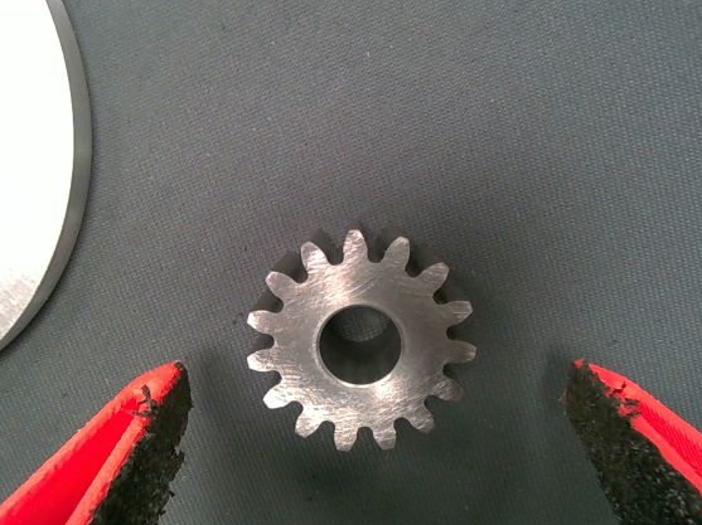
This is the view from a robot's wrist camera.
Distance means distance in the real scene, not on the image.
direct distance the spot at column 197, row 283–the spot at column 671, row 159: 0.11 m
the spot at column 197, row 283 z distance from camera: 0.11 m
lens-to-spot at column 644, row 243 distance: 0.11 m
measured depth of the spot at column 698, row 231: 0.11 m
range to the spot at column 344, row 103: 0.11 m
